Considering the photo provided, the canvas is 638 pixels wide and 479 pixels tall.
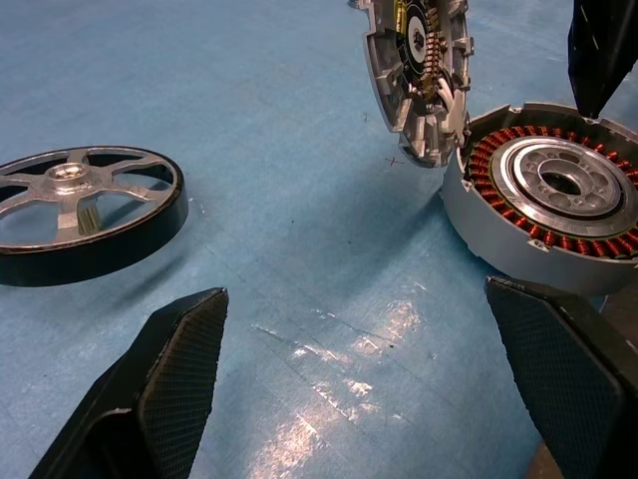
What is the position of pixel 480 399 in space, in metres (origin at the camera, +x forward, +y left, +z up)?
(0.132, -0.054, -0.053)

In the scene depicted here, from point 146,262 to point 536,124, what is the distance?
7.41 inches

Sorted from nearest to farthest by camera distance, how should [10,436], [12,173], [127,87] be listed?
[10,436], [12,173], [127,87]

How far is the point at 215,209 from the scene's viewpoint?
0.559 feet

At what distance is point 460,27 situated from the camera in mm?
137

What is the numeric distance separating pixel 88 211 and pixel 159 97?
0.111 metres

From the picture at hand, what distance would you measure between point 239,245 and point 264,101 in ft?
0.362

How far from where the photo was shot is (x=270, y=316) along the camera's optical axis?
5.63 inches

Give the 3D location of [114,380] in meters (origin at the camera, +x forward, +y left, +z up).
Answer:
(0.063, 0.034, -0.022)

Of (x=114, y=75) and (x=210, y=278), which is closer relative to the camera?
(x=210, y=278)

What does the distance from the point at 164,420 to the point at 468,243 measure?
0.134 m

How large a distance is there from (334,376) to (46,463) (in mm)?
91

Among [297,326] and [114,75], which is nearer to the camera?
[297,326]

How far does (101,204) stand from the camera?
0.166 meters

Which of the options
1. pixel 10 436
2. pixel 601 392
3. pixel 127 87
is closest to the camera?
pixel 601 392

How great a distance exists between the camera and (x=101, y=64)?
0.243 m

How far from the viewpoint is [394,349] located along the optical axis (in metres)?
0.139

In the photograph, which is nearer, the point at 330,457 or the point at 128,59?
the point at 330,457

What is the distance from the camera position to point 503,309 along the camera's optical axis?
0.097m

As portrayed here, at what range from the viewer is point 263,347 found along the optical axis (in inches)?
5.38

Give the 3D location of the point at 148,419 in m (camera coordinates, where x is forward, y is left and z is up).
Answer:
(0.060, 0.027, -0.027)

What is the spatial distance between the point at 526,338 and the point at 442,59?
0.104 meters

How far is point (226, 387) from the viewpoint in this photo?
0.128 metres
